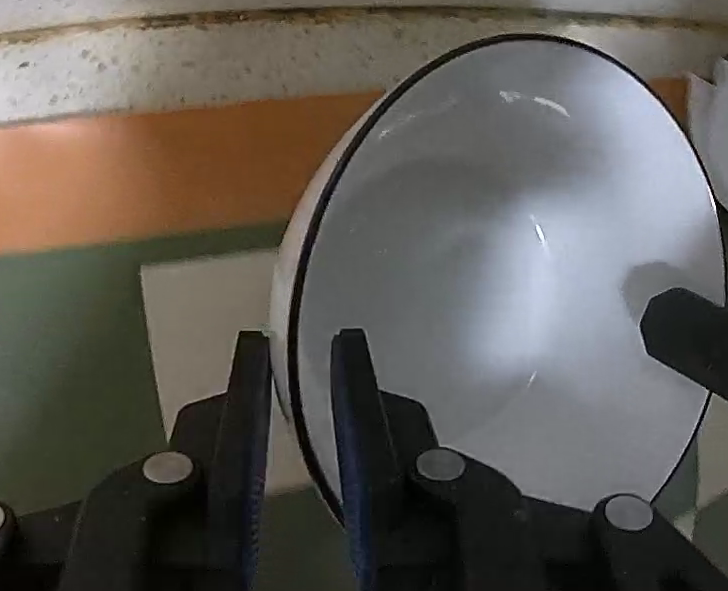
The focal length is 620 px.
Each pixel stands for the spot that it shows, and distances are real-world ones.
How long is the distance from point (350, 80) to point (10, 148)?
0.364 feet

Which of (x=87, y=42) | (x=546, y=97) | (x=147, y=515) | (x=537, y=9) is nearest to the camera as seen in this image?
(x=147, y=515)

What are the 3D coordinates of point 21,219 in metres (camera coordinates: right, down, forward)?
(-0.101, -0.020, 0.161)

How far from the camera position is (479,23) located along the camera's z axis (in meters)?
0.21

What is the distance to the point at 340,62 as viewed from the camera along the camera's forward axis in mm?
190

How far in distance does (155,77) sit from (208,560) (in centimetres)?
15.0

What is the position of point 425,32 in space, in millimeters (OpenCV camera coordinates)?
(23, -90, 200)

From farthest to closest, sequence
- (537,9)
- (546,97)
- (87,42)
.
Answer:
1. (537,9)
2. (87,42)
3. (546,97)

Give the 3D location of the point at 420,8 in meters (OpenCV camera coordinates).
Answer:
(0.022, -0.099, 0.198)

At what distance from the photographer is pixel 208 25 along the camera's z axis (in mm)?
176

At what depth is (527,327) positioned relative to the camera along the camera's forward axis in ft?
0.55

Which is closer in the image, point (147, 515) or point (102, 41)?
point (147, 515)

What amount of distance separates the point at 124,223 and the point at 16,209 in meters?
0.03

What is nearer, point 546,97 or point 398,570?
point 398,570

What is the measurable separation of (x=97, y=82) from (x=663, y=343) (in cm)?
17.7

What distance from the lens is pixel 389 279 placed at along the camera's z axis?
0.15 m

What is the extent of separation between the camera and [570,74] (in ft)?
0.42

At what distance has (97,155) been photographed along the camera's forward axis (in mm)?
168

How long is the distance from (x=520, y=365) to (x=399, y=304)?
0.04m

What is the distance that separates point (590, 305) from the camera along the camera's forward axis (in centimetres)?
16.1

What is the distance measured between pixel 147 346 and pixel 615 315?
134mm

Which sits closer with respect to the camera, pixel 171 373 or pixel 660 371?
pixel 660 371

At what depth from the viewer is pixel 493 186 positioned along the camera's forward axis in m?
0.15
